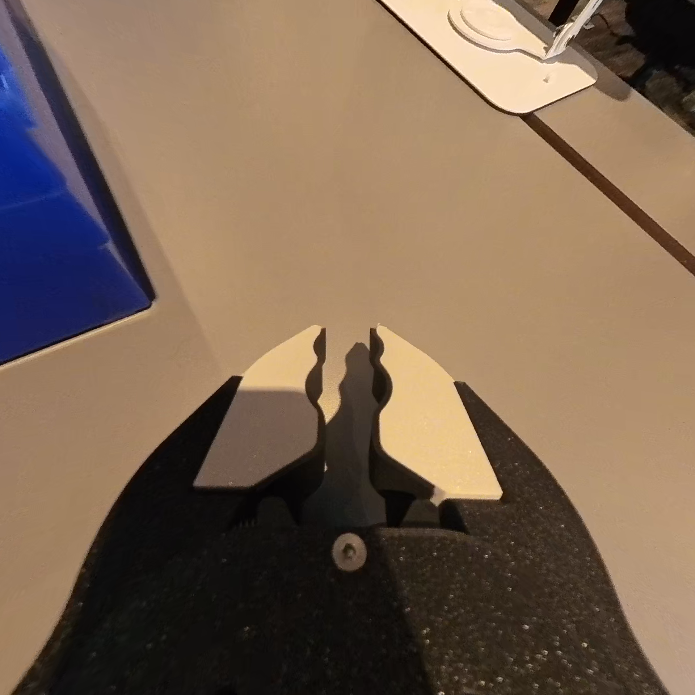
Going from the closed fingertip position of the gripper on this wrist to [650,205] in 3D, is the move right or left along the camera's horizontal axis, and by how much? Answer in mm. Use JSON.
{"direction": "right", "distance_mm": 265}

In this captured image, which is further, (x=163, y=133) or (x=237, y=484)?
(x=163, y=133)

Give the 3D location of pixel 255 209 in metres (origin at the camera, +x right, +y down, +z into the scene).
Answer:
(-0.060, -0.090, 0.190)

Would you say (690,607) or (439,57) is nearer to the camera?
(690,607)

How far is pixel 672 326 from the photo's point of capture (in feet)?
0.693

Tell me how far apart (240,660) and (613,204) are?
35.7cm

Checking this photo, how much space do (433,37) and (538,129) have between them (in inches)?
5.48

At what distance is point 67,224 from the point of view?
0.323 feet

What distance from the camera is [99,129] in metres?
0.192

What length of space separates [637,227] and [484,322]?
183mm

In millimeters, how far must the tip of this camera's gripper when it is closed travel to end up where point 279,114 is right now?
193

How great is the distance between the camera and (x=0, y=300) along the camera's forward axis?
109 mm

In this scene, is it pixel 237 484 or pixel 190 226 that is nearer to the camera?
pixel 237 484

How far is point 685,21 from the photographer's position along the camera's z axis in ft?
3.730

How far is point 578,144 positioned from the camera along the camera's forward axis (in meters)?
0.270

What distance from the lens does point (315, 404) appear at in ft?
0.335

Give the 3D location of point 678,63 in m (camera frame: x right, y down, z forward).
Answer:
(1.500, -1.289, 1.321)

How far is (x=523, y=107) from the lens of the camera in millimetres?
269

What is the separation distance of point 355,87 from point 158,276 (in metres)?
0.229

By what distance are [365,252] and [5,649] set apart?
9.29 inches

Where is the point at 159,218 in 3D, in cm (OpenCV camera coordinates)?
(-11.4, -7.8, 17.6)

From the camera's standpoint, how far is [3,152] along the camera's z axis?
7.5cm

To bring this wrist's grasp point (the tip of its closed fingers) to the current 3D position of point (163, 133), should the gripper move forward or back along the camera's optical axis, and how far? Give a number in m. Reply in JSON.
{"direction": "forward", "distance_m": 0.056}

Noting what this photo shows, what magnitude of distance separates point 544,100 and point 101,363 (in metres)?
0.417

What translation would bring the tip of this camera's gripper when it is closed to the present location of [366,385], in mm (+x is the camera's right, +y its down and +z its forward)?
(11, 32, 19)

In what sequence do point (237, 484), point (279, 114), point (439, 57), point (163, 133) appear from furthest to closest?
point (439, 57), point (279, 114), point (163, 133), point (237, 484)

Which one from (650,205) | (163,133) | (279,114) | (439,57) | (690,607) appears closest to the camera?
(690,607)
